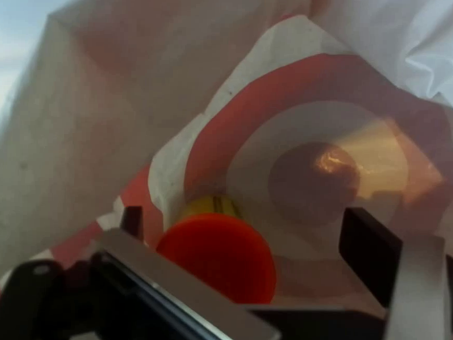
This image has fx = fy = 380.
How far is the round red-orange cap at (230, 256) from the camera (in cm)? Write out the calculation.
Real size: about 4.5 cm
Edge pixels: (178, 222), (275, 285)
Size in pixels = sqrt((275 - 178)^2 + (285 - 222)^2) = 116 px
Depth = focal length * real size / size in pixels = 380 * 4.5 / 116 = 14.7 cm
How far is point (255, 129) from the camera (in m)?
0.193
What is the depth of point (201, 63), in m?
0.174
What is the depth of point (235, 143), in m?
0.196
